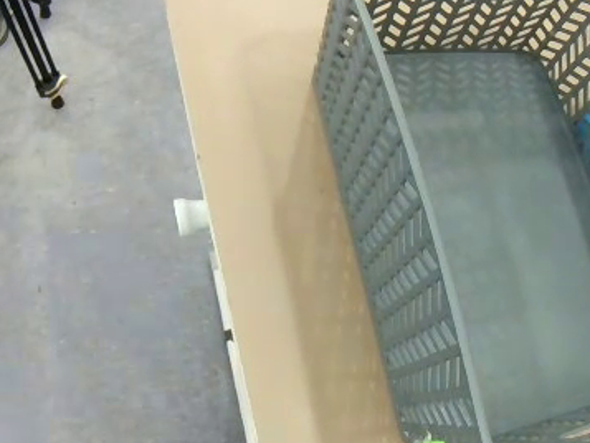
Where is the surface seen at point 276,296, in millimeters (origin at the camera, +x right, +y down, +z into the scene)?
(-11, 46, 367)

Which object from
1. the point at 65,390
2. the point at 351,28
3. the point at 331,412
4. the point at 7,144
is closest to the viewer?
the point at 351,28

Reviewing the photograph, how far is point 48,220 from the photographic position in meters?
1.249

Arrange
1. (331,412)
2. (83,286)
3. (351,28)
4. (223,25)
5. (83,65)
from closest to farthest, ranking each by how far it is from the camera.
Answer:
(351,28), (331,412), (223,25), (83,286), (83,65)

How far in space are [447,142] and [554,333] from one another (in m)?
0.153

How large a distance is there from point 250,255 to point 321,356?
7.7 centimetres

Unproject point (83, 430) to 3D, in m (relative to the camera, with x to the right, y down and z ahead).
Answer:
(-0.428, 0.418, 1.106)

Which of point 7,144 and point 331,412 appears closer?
point 331,412

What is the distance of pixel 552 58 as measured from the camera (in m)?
0.453

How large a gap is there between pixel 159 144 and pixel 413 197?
3.762ft

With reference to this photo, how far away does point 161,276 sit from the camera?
49.01 inches

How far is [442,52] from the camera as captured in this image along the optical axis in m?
0.448

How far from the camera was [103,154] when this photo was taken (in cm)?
132.4

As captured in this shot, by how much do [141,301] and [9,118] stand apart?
0.570 m

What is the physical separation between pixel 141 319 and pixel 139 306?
29 millimetres

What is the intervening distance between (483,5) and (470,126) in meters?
0.090

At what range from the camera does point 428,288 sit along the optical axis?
27.6cm

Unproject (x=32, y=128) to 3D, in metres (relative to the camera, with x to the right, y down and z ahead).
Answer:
(-0.619, -0.234, 1.322)

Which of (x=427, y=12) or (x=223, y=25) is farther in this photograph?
(x=223, y=25)

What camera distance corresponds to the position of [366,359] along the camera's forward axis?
362 millimetres

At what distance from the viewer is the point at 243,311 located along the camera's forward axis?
36.0cm

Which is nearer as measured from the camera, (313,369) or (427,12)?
(313,369)

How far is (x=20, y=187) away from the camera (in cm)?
126.6
